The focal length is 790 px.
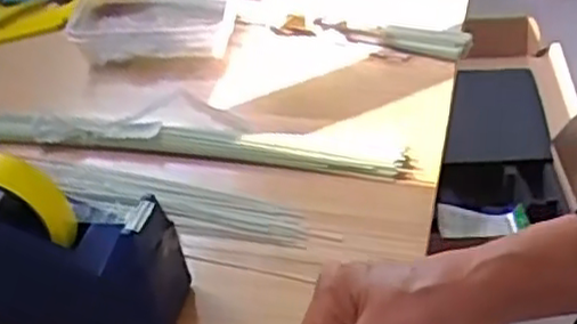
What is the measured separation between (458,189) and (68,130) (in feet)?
2.621

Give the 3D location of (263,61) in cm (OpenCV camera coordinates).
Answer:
(-2.9, -12.2, 98.4)

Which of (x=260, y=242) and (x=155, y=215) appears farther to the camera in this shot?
(x=260, y=242)

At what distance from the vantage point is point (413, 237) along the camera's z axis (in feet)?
2.145

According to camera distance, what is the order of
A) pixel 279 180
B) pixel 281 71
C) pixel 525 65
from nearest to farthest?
1. pixel 279 180
2. pixel 281 71
3. pixel 525 65

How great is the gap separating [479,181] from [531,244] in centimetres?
103.8

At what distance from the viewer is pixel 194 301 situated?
610 mm

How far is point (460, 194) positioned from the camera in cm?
139.6

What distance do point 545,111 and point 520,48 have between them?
0.243m

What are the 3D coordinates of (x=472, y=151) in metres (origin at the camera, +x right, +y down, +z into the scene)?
(0.393, -0.024, 1.672)

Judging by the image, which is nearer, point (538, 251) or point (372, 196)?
point (538, 251)

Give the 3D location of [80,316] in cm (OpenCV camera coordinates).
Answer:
(-15.0, 11.2, 58.2)

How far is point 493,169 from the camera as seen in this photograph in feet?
4.502

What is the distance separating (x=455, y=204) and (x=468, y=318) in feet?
3.331

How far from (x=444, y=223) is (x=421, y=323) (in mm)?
990

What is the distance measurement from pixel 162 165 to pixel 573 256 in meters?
0.457

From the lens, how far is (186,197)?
71.3 centimetres

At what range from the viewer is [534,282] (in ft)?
1.261

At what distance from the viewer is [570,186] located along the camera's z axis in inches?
56.84

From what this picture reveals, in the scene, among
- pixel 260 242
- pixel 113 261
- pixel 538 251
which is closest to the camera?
pixel 538 251

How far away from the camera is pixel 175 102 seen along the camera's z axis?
0.817 metres

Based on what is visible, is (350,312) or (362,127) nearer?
(350,312)

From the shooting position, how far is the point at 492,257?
391 millimetres
